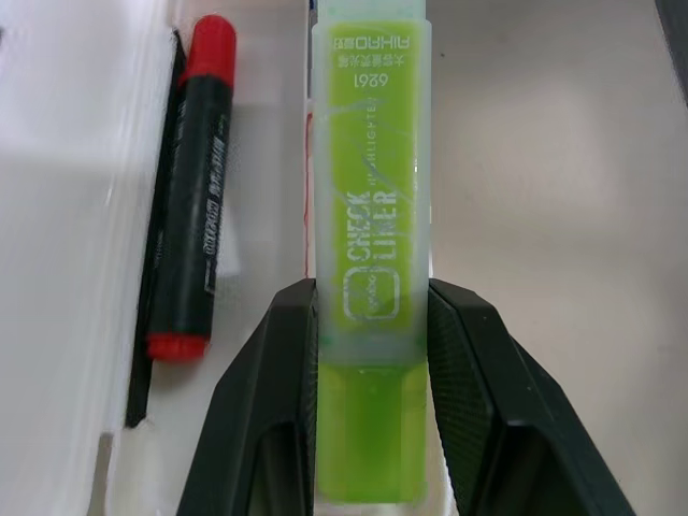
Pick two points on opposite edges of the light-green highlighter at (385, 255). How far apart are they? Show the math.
Physical span ≈ 2.4 cm
Opposite edges: (316, 255), (428, 255)
Apparent span = 428 - 316 = 112 px
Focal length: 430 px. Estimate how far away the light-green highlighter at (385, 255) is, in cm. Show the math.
Depth = focal length × physical span / apparent span = 430 × 2.4 / 112 = 9.2 cm
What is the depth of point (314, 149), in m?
0.09
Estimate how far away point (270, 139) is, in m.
0.15
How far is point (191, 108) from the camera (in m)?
0.14
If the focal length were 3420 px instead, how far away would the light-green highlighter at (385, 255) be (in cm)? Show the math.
Depth = focal length × physical span / apparent span = 3420 × 2.4 / 112 = 73.3 cm
